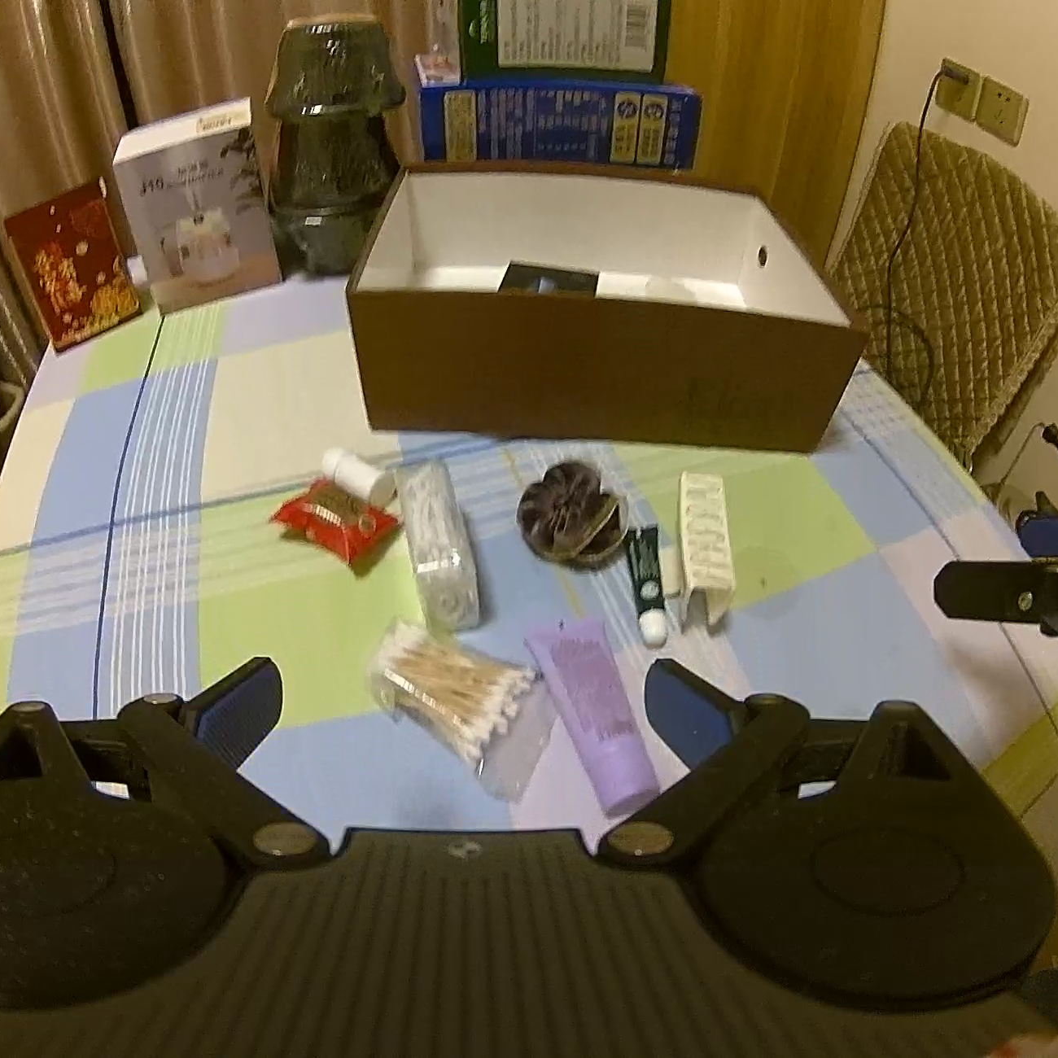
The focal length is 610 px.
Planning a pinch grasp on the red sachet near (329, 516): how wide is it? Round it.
About 3 centimetres.
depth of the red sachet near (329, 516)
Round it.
It's 35 centimetres away.
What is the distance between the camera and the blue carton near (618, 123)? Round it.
The camera is 49 centimetres from the blue carton near (618, 123).
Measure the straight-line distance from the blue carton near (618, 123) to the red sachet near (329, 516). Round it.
Estimated: 47 centimetres.
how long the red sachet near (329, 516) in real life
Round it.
That's around 6 centimetres.
